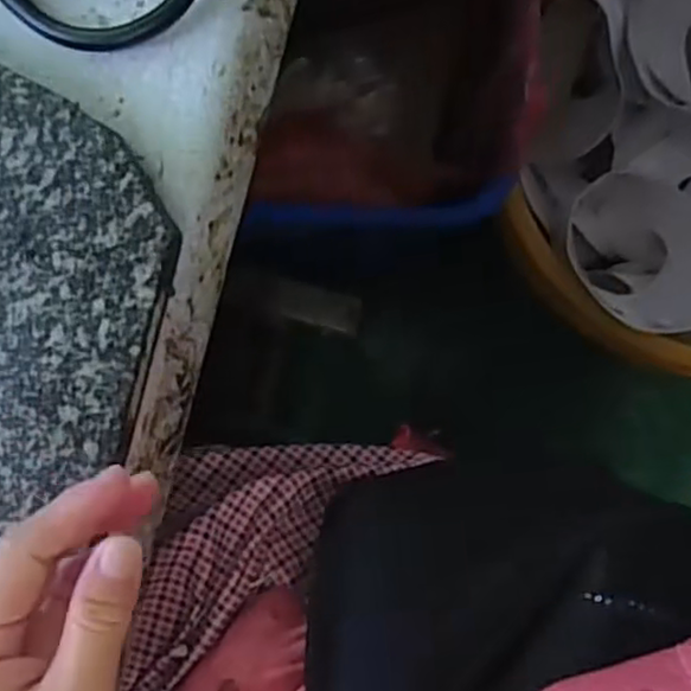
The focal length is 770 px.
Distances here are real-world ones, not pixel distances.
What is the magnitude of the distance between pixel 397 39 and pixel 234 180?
55.7 cm

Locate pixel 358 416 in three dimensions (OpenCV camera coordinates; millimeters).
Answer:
(13, 93, 1001)

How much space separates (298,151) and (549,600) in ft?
1.616

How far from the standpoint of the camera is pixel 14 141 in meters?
0.301

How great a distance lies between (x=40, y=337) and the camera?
297mm

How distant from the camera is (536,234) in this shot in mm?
736

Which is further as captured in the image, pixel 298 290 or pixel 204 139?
pixel 298 290

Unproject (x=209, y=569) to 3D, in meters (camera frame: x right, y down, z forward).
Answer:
(-0.069, 0.113, 0.378)

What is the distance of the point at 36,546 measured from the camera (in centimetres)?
21.9

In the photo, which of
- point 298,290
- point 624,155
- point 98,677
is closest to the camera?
point 98,677

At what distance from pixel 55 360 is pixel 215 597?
153 millimetres

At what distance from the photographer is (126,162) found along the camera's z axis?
301mm

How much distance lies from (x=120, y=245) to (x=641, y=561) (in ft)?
0.785

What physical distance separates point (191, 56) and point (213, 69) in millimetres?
11

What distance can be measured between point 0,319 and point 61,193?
0.056 metres

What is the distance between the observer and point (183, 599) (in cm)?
38.1

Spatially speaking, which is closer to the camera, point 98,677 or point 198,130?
point 98,677

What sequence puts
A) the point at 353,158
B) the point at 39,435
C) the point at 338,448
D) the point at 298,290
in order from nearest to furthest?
the point at 39,435
the point at 338,448
the point at 353,158
the point at 298,290

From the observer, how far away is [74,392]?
29.6 centimetres

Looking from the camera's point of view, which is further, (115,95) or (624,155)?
(624,155)

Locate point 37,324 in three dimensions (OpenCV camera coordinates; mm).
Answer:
(-124, -9, 298)

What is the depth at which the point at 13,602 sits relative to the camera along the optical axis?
0.704 feet

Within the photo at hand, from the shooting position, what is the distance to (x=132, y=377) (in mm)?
297
